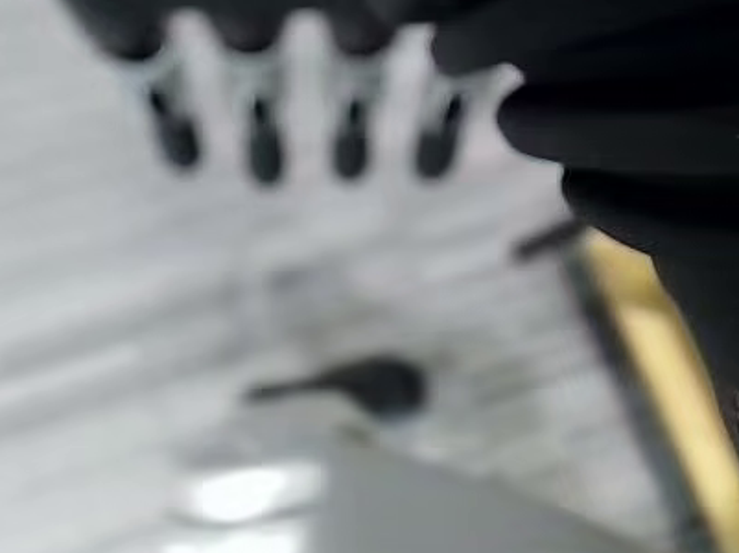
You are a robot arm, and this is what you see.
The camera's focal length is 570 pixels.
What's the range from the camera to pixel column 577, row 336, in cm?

57.2 centimeters.

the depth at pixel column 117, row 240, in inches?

20.8 inches.

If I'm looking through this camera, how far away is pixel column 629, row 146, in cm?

7.4 centimeters.

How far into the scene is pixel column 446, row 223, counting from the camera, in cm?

57.7 centimeters.

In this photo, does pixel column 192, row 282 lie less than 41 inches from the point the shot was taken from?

Yes.

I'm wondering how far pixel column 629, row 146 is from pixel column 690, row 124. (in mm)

8 millimeters.

